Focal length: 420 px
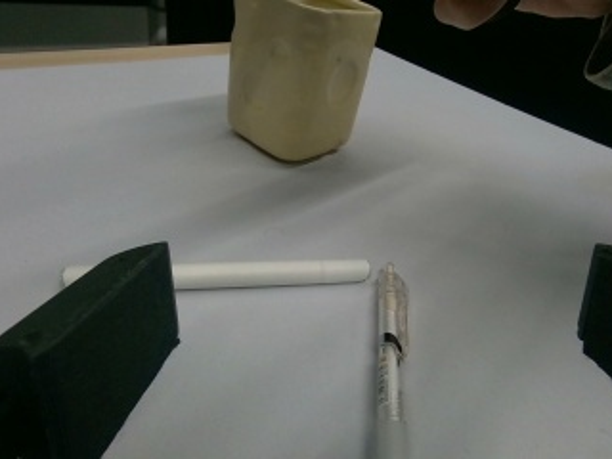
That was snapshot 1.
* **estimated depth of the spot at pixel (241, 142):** 0.334 metres.
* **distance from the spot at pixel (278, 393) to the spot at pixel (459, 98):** 0.486 metres.
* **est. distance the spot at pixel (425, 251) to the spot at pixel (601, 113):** 0.479 metres.
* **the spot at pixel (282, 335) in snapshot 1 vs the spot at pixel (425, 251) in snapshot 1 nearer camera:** The spot at pixel (282, 335) in snapshot 1.
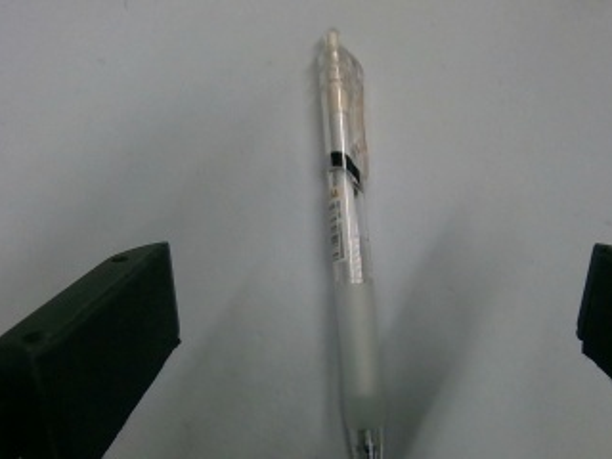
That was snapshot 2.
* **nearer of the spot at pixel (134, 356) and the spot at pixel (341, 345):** The spot at pixel (134, 356).
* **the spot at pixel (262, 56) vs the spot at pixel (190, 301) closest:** The spot at pixel (190, 301).
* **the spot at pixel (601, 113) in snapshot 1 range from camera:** 0.551 metres.
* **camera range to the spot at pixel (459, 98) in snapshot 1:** 0.535 metres.
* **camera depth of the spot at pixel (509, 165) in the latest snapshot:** 0.154 metres.
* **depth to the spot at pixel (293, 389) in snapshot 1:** 0.175 metres.
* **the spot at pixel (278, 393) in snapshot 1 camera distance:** 0.173 metres.
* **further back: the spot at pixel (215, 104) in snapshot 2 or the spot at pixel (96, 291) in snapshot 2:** The spot at pixel (215, 104) in snapshot 2.
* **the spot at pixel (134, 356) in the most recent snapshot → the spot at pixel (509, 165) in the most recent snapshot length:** 0.142 metres.
